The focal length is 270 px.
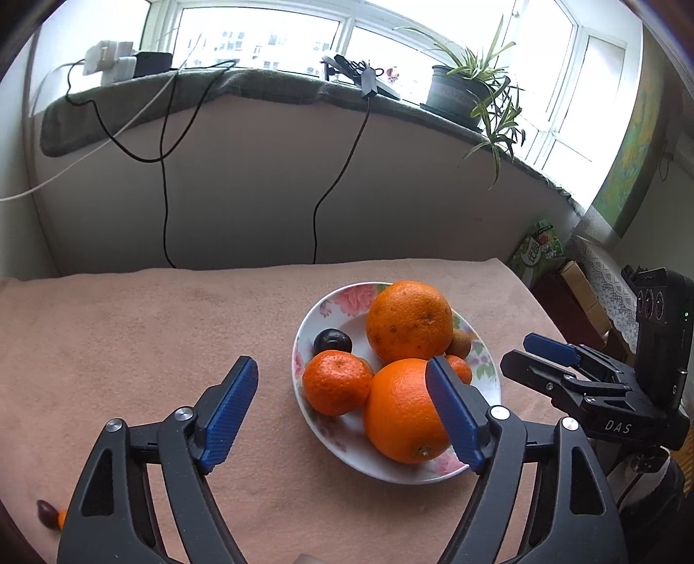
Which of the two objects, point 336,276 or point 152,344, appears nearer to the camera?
point 152,344

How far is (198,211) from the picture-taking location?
0.328 m

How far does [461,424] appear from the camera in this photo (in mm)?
74

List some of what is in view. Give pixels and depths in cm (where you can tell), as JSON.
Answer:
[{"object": "small dark fruit", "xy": [46, 514]}, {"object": "flowered white plate", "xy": [299, 347], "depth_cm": 18.2}, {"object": "potted plant", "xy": [460, 91], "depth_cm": 37.0}]

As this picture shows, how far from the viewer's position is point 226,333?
0.676 ft

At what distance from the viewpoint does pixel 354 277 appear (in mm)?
301

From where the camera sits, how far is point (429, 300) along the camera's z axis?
197 mm

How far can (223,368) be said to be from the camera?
0.184m

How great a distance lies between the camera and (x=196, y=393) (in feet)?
0.532

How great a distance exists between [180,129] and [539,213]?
2.955 feet

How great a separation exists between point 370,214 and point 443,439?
0.386m

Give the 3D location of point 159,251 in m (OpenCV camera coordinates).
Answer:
(-0.283, -0.058, 0.341)

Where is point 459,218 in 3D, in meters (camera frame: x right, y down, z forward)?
(0.261, -0.157, 0.537)

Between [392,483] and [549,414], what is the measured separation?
0.213 metres

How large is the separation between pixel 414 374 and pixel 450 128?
1.397 feet

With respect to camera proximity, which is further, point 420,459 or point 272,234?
point 272,234

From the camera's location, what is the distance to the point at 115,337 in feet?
0.538

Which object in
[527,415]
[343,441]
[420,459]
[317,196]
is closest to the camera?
[420,459]
